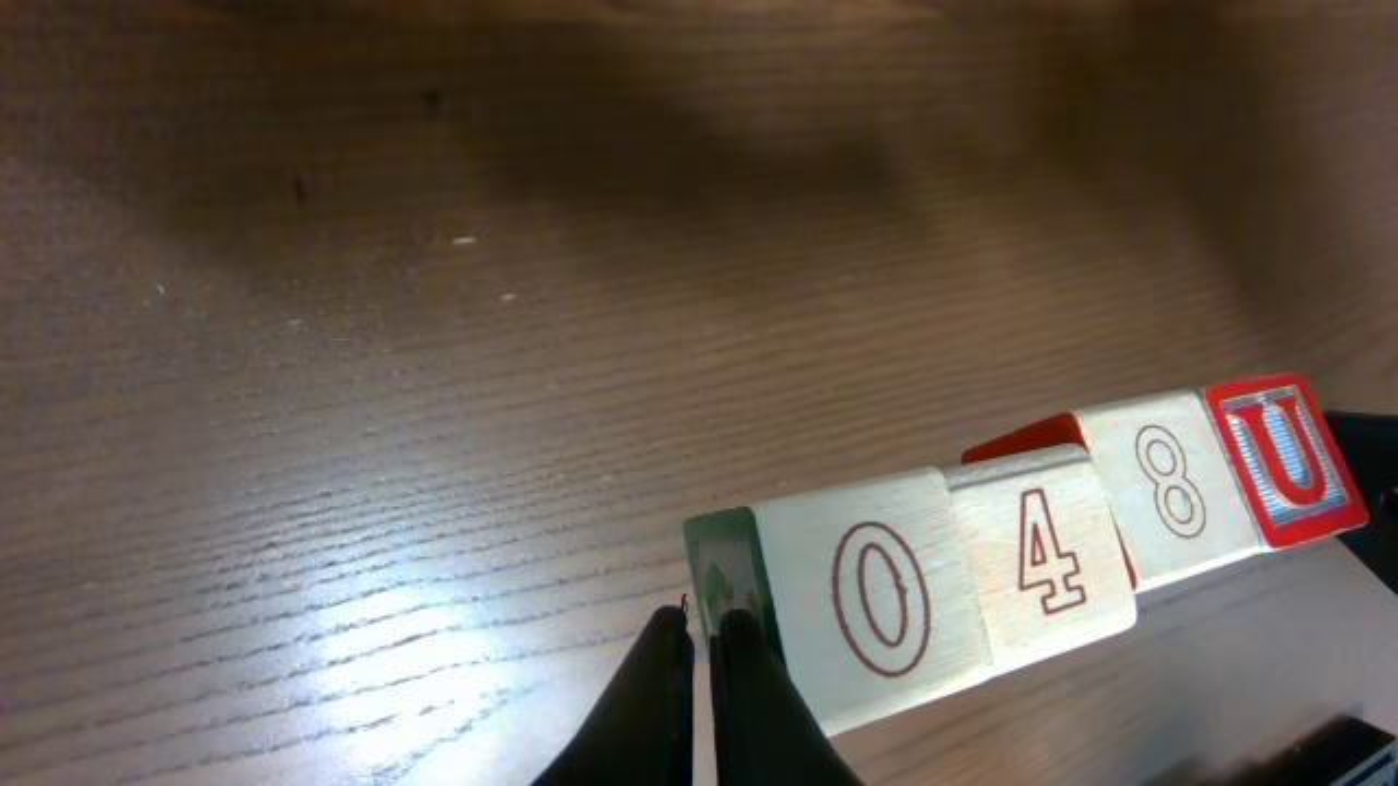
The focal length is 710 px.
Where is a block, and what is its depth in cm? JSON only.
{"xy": [1032, 509], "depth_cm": 10.4}
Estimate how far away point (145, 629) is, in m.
0.166
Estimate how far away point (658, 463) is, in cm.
21.4
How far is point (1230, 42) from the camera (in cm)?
29.3
